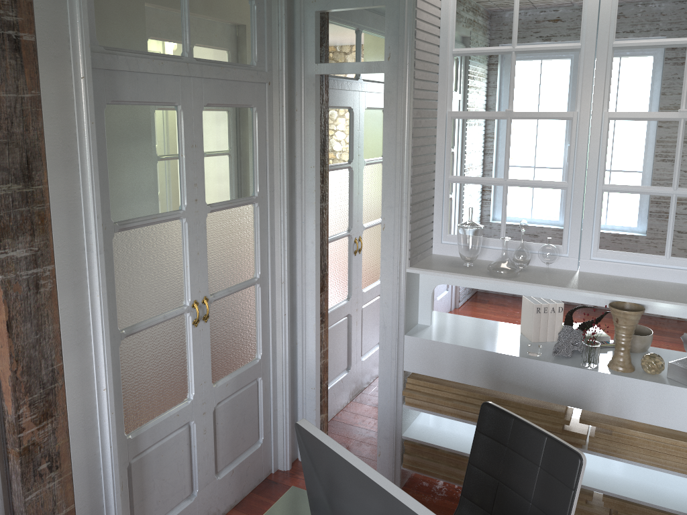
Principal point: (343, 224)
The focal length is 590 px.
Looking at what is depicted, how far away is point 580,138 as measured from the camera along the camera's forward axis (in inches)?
108

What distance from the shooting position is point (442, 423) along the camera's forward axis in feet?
10.4

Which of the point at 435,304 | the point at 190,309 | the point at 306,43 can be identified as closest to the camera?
the point at 190,309

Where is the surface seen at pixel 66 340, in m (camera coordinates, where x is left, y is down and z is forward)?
(0.91, 0.38, 1.96)

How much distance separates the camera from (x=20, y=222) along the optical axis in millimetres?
1782

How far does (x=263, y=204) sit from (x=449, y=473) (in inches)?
64.3

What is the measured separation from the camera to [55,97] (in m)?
1.85

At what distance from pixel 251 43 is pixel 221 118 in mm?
417

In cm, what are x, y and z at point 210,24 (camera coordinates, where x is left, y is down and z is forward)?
(56, -85, 253)

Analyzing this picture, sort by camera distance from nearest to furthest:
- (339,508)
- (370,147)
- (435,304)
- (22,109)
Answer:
(339,508) < (22,109) < (370,147) < (435,304)

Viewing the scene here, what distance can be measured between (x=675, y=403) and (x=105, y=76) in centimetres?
254

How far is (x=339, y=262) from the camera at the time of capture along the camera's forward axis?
12.4 ft

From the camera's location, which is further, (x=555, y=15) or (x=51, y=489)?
(x=555, y=15)

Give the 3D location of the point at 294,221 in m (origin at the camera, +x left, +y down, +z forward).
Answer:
(0.26, -0.01, 3.15)

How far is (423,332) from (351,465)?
179cm

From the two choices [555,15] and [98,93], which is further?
[555,15]

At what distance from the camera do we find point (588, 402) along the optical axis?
259 centimetres

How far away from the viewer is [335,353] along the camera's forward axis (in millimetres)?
3825

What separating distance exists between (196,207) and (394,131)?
3.22 feet

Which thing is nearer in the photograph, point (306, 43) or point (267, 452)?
point (306, 43)

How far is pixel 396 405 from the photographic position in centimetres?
303

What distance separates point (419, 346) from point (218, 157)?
4.36ft

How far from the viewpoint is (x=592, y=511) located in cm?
266
